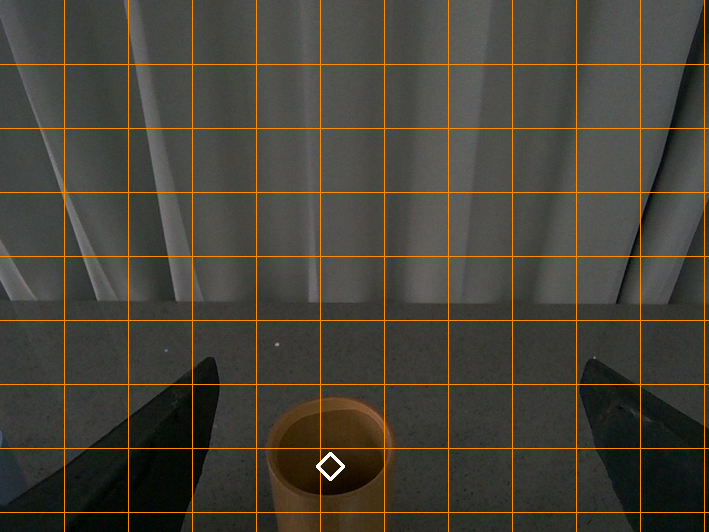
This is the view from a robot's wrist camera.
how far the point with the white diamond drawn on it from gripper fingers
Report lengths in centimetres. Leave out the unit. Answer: 26.0
